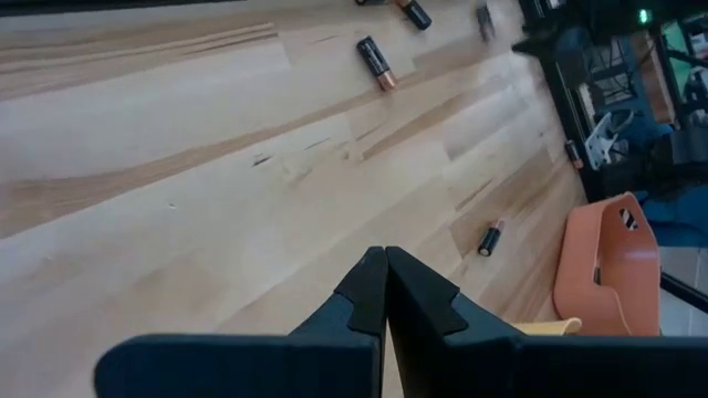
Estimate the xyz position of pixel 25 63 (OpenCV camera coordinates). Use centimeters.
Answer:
(-15.8, -6.6, 17.0)

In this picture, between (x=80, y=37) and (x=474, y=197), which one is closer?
(x=80, y=37)

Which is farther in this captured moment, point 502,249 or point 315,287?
point 502,249

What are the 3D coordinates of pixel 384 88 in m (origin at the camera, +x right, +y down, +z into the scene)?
(0.025, -0.103, 0.325)

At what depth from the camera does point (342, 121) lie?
0.952 feet

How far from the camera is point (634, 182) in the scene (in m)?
0.562

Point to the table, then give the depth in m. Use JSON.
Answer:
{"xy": [321, 232], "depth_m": 0.261}

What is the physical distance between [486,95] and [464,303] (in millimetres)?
430

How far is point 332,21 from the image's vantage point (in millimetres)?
300

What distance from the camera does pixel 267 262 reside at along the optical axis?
0.231 m

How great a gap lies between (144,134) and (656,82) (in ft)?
5.492

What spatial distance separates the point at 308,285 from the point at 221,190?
0.282 feet

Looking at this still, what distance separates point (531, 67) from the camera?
549mm

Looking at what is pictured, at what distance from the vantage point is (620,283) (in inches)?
21.24

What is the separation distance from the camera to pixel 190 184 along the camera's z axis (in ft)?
0.685

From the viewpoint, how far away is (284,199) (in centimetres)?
24.6

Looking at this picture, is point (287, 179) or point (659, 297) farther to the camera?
point (659, 297)

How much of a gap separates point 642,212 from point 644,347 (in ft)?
2.054
